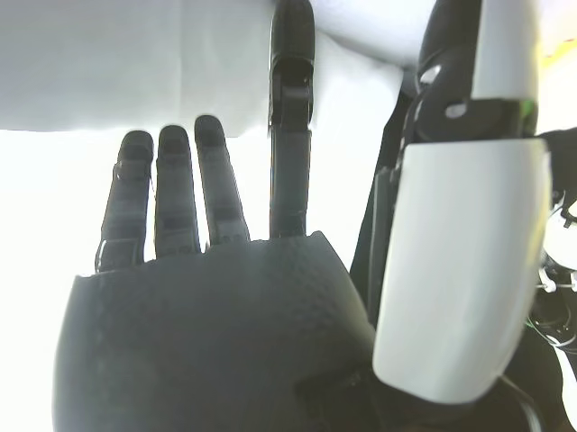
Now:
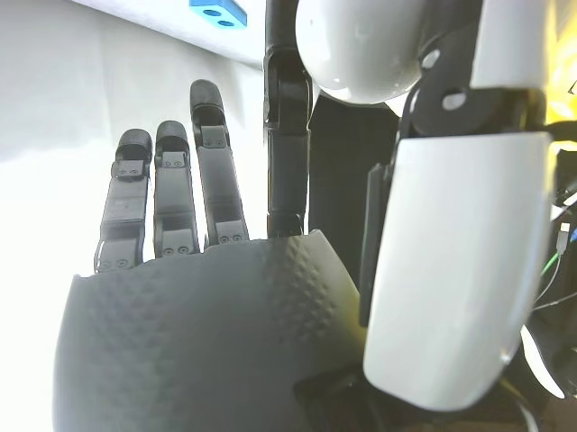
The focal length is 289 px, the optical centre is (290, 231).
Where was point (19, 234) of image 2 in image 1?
[66, 233]
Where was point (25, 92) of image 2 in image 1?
[91, 65]
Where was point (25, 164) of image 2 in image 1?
[81, 152]
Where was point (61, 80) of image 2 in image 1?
[134, 55]
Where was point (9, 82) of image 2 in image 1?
[73, 51]
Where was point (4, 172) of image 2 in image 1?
[57, 161]
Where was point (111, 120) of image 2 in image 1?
[182, 107]
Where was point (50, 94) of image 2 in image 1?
[119, 70]
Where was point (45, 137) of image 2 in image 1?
[107, 122]
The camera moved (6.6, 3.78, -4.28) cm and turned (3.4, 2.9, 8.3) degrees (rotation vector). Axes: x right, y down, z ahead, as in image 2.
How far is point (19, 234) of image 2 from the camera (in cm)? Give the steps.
In image 1: (66, 233)
Lens distortion: too large to triangulate
Estimated depth ≈ 25.4 cm
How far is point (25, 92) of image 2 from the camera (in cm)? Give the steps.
In image 1: (91, 65)
Lens distortion: too large to triangulate
Estimated depth ≈ 23.2 cm
